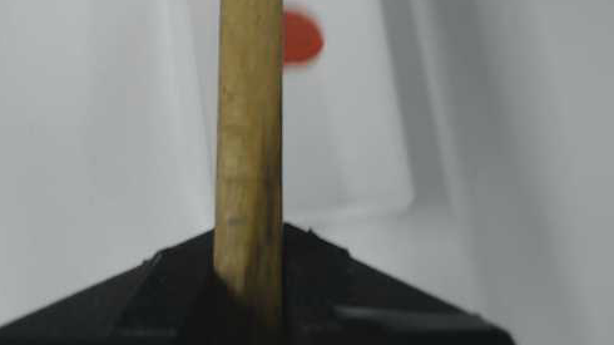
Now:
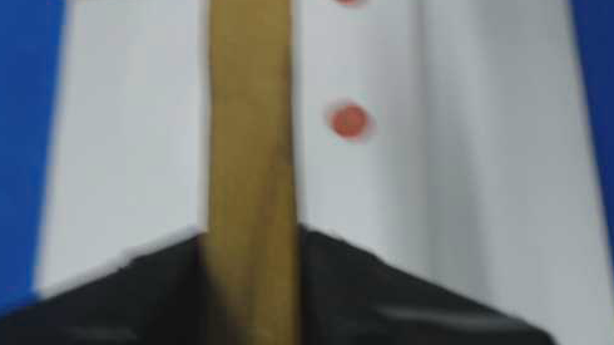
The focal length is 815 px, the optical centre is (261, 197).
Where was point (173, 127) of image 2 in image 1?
out of view
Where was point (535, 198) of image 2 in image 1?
out of view
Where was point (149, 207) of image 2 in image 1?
[40, 32]
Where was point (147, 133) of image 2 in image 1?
out of view
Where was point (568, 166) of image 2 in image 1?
out of view
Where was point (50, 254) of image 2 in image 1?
out of view
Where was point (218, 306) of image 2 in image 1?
moved
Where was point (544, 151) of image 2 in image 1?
out of view
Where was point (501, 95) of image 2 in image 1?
out of view
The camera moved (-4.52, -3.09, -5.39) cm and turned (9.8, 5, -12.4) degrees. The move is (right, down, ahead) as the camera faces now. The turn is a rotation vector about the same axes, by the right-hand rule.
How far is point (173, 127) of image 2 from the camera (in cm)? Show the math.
Same point in image 1: out of view, so can't triangulate
Depth ≈ 34.9 cm
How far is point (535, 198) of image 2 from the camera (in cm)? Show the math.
Same point in image 1: out of view, so can't triangulate
Depth ≈ 35.6 cm
